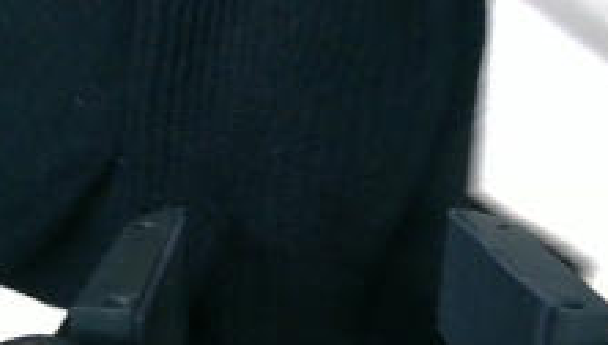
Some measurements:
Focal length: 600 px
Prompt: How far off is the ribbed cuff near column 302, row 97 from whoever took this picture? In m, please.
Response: 0.130 metres

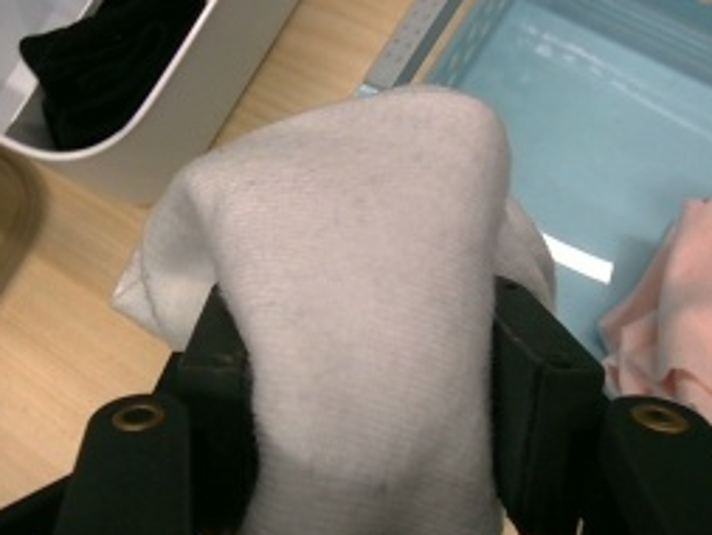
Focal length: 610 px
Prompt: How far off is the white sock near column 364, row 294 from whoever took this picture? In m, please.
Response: 0.079 metres

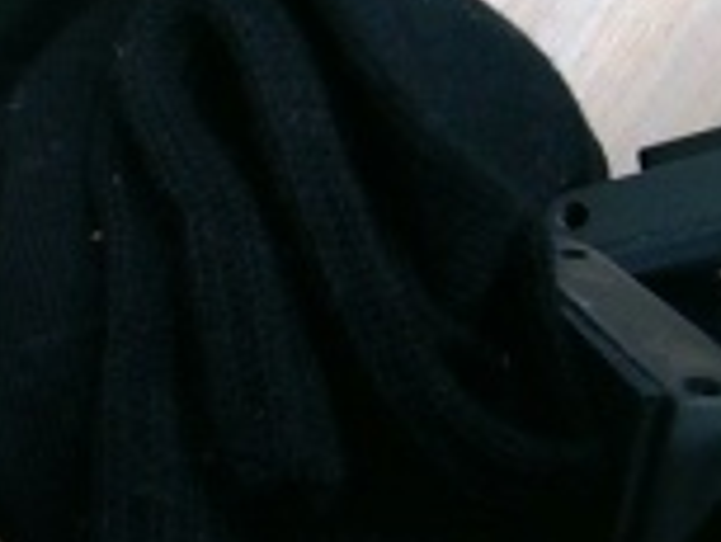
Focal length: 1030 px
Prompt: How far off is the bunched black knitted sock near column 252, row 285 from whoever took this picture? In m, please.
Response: 0.083 metres

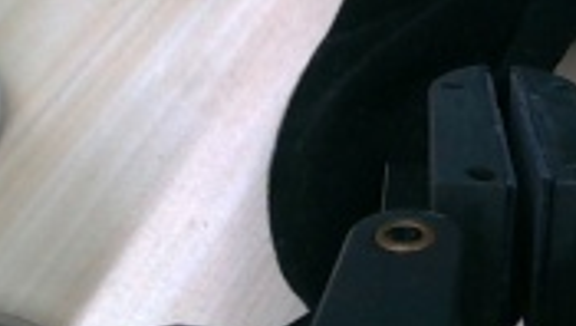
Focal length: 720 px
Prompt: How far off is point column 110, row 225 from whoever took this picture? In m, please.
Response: 0.194 metres

